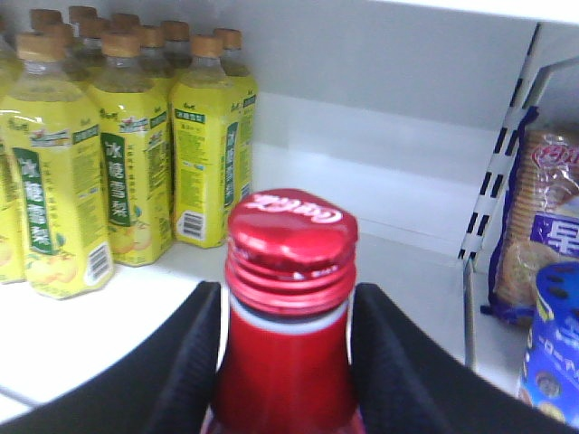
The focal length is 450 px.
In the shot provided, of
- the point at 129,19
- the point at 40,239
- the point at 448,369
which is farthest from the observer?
the point at 129,19

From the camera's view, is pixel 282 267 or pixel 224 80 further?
pixel 224 80

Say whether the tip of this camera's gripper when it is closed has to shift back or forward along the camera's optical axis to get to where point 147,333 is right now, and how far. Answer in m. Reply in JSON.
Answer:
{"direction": "forward", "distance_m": 0.248}

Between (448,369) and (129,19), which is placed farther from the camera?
(129,19)

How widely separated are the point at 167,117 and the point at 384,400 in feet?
1.26

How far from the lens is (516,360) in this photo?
38.1 cm

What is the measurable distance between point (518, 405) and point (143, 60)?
427mm

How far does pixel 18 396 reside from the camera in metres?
0.31

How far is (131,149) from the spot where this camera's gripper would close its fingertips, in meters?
0.31

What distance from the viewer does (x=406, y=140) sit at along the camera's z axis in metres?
0.49

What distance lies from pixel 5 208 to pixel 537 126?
459mm

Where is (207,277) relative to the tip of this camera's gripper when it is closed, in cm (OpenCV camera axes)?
(-8.1, 4.3, 32.2)

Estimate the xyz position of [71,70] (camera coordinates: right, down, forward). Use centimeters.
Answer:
(-18.7, -11.4, 38.5)

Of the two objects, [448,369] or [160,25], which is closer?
[448,369]

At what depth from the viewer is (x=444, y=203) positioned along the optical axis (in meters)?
0.51

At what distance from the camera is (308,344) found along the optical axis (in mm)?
92

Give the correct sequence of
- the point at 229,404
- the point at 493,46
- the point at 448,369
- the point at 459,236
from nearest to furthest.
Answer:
the point at 448,369 < the point at 229,404 < the point at 493,46 < the point at 459,236

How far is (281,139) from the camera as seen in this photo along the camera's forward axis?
0.54m

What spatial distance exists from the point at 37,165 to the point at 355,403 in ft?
1.03

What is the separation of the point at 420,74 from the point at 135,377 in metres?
0.44

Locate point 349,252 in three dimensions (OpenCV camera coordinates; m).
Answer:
(0.013, 0.010, 0.093)

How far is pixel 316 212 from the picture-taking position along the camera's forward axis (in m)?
0.10

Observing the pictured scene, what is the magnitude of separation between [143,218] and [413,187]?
11.62 inches

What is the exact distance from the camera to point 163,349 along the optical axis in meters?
0.08

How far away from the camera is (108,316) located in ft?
1.25

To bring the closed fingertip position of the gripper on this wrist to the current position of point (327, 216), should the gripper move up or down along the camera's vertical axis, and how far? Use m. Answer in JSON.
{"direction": "up", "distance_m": 0.027}

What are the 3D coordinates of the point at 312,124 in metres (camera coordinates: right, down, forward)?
(0.027, -0.092, 0.518)
